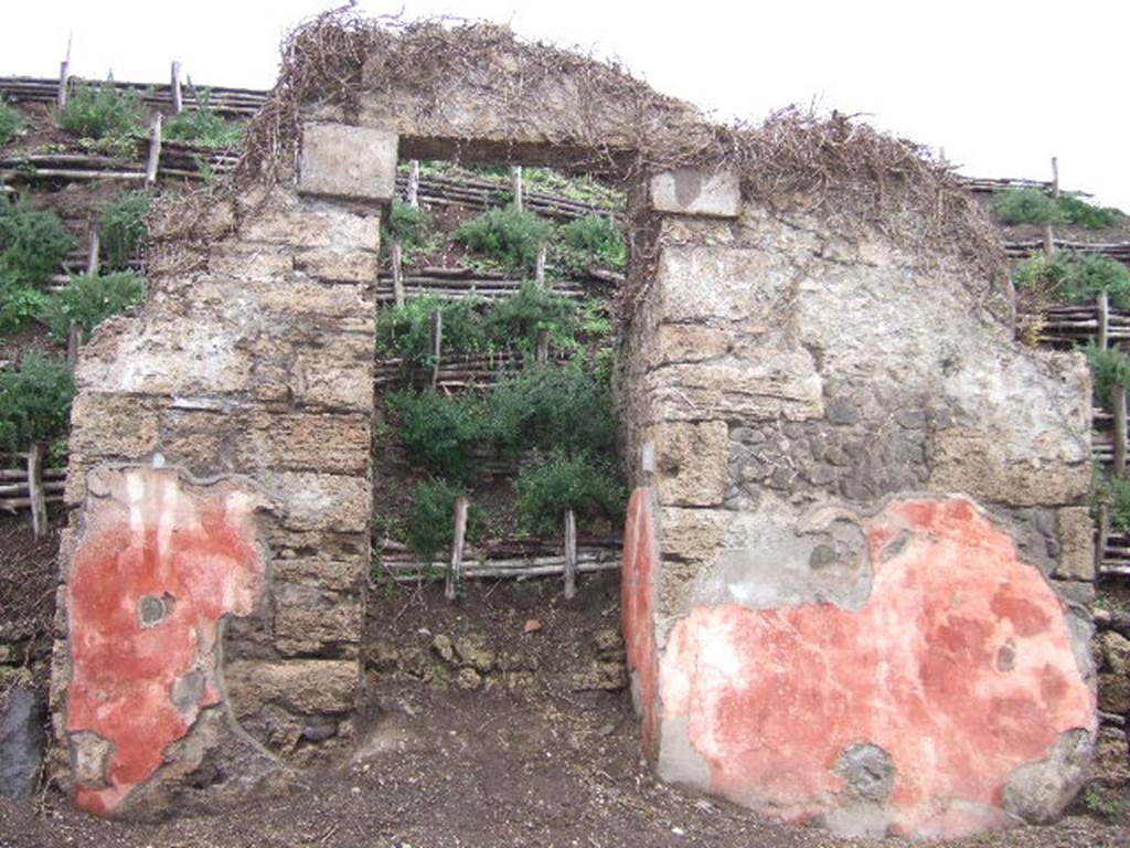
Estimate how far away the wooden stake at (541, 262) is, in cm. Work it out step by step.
Edges: (542, 242), (539, 286)
Real span ~ 34.8 cm
Span in the image = sqrt((542 - 539)**2 + (286 - 242)**2) = 44 px
Focal length ~ 1000 px
Distance = focal length * real span / span in the image = 1000 * 34.8 / 44 = 790.9 cm
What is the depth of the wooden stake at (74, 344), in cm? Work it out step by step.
Edges: (77, 323), (72, 364)
Real span ~ 28.3 cm
Span in the image = sqrt((77 - 72)**2 + (364 - 323)**2) = 41 px
Distance = focal length * real span / span in the image = 1000 * 28.3 / 41 = 690.2 cm
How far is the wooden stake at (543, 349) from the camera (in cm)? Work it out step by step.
Edges: (543, 329), (541, 365)
Real span ~ 24.6 cm
Span in the image = sqrt((543 - 541)**2 + (365 - 329)**2) = 36 px
Distance = focal length * real span / span in the image = 1000 * 24.6 / 36 = 683.3 cm
